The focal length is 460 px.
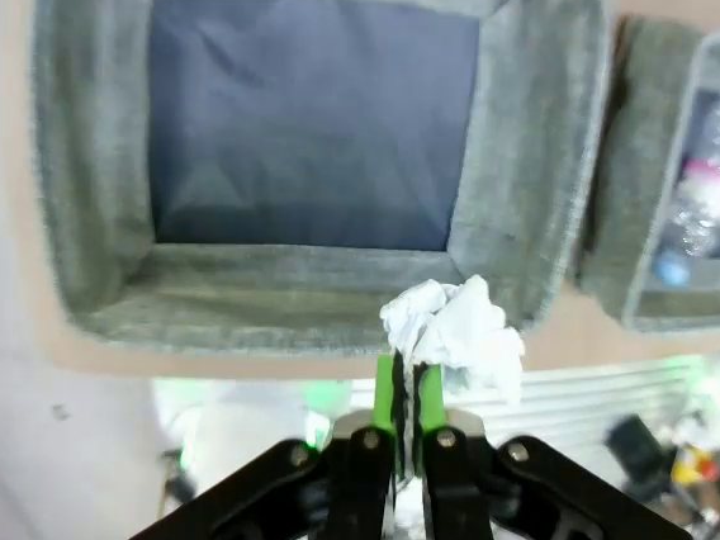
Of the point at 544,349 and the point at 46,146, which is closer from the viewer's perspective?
the point at 46,146

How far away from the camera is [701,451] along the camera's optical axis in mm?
668

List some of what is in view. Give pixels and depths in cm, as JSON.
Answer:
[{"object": "paper ball", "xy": [458, 334], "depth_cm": 14.1}]

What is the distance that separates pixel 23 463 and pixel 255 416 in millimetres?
1897

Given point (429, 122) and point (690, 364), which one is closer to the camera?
point (429, 122)

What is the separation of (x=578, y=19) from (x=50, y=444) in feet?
6.841

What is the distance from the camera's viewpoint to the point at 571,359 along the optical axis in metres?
0.392

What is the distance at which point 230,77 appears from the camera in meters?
0.252

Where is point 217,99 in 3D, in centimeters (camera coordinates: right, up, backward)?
(-8.7, 10.3, -25.7)

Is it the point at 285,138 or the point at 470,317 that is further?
the point at 285,138

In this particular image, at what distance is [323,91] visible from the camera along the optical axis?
26.4cm

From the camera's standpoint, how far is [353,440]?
109mm

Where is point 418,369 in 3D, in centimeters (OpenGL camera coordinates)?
(1.8, -3.1, -13.9)

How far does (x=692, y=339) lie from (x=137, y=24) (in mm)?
578

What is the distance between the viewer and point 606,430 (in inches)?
26.64

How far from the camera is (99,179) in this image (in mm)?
254

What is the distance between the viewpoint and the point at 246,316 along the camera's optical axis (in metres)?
0.269

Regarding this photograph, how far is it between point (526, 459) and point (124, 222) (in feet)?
0.895
